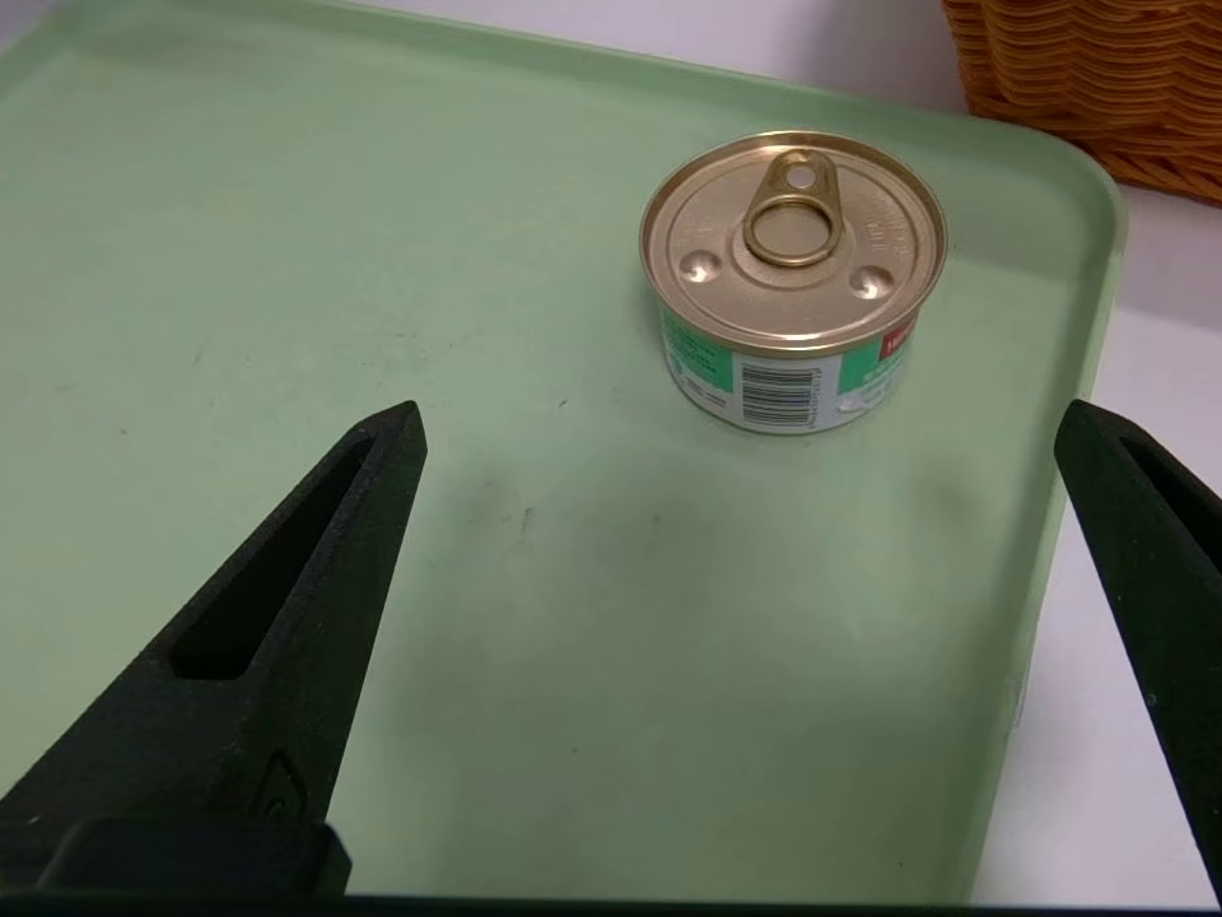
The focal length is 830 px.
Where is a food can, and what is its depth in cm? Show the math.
Location: (792, 224)
Endpoints: (719, 416), (837, 137)
Apparent size = √((837 - 719)² + (416 - 137)²) = 303 px
Actual size ≈ 7.3 cm
Distance from the camera = focal length · actual size / apparent size = 830 · 7.3 / 303 = 20.0 cm
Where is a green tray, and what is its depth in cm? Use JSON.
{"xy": [248, 220], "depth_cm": 25.8}
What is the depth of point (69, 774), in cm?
6.3
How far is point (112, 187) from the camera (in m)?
0.272
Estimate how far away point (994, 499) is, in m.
0.186
